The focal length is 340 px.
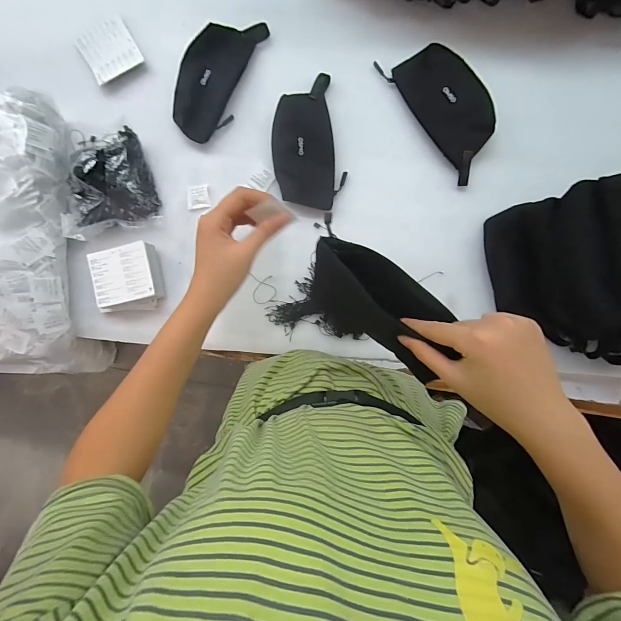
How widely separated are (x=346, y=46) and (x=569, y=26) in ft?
1.159

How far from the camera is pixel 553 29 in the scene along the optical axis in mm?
542

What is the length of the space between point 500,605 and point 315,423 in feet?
0.586

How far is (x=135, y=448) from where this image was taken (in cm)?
34.5

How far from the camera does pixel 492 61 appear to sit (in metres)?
0.555

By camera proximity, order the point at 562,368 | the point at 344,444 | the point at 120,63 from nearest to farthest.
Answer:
the point at 344,444
the point at 562,368
the point at 120,63

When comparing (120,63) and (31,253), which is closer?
(31,253)

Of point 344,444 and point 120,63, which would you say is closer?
point 344,444

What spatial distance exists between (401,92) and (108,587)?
0.680 m

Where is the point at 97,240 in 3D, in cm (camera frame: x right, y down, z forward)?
(-37.6, -12.4, 59.9)

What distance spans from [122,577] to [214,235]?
25.9cm

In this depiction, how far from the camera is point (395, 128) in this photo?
561 millimetres

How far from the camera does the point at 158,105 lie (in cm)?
58.4

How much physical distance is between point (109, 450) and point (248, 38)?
0.640 meters

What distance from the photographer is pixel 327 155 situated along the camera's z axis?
551 mm

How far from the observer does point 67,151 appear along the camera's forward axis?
23.41 inches

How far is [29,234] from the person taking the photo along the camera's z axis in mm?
530

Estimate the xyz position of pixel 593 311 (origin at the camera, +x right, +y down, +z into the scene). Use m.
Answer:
(0.379, 0.001, 0.453)

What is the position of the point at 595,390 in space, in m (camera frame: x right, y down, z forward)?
(0.442, 0.124, 0.525)

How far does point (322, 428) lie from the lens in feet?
1.046

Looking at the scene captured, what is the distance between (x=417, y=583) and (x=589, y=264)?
17.70 inches

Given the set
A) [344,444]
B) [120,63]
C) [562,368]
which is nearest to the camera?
[344,444]
